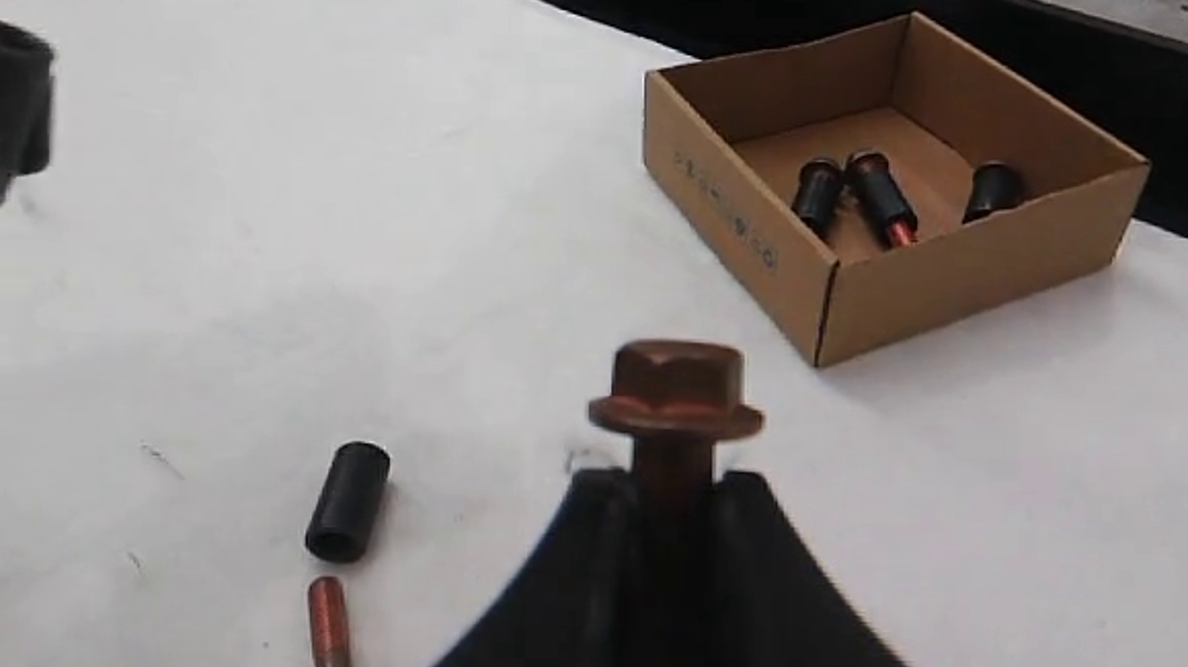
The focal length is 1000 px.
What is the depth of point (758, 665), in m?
0.084
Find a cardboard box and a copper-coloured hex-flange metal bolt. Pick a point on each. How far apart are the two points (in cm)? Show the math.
Cardboard box: pixel (899, 89), depth ≈ 49.6 cm
Copper-coloured hex-flange metal bolt: pixel (678, 390), depth ≈ 11.0 cm
Gap across the image ≈ 15.7 cm
Depth gap = 49.6 - 11.0 = 38.6 cm
Total distance = √(gap across the image² + depth gap²) = √(15.7² + 38.6²) = 41.7 cm
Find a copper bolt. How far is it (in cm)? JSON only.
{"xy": [331, 637], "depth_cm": 27.2}
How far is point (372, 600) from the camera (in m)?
0.289
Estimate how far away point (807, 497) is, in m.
0.321
